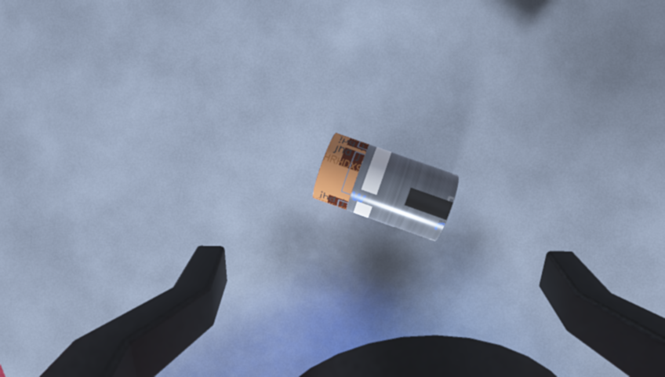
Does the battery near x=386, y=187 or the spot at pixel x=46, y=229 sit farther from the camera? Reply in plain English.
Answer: That's the spot at pixel x=46, y=229.
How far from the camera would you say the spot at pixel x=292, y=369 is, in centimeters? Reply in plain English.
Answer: I'd estimate 26.4 centimeters.
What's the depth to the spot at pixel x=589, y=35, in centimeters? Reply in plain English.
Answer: Estimated at 25.4 centimeters.
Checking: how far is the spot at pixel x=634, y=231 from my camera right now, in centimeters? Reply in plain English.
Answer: Approximately 25.2 centimeters.
